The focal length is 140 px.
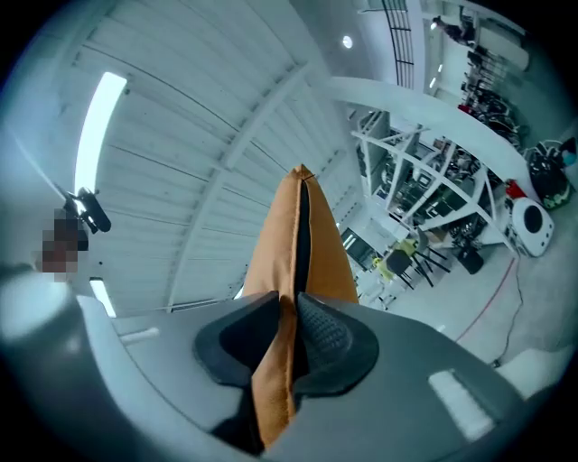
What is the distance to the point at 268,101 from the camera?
1.149m

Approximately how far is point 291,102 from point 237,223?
1.994 meters

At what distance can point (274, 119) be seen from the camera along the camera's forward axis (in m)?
1.473

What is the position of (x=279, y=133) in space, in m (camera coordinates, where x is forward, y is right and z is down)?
(1.660, -0.147, -1.287)

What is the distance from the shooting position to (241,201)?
6.612 feet

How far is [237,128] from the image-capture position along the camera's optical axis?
1.296 metres

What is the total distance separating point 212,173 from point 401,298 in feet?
12.100

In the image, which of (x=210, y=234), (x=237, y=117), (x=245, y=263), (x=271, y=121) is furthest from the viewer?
(x=245, y=263)

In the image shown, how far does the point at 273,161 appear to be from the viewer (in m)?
1.905

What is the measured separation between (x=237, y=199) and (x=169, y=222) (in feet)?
3.292

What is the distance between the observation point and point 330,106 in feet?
5.172

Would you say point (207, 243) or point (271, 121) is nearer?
point (271, 121)

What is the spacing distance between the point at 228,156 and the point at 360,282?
134.91 inches

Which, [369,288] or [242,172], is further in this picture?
[369,288]

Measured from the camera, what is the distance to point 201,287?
268.0 centimetres

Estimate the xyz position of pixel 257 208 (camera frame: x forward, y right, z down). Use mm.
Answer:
(2336, -566, -327)

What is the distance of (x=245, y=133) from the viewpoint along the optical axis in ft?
4.067

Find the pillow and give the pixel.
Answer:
[287, 270]
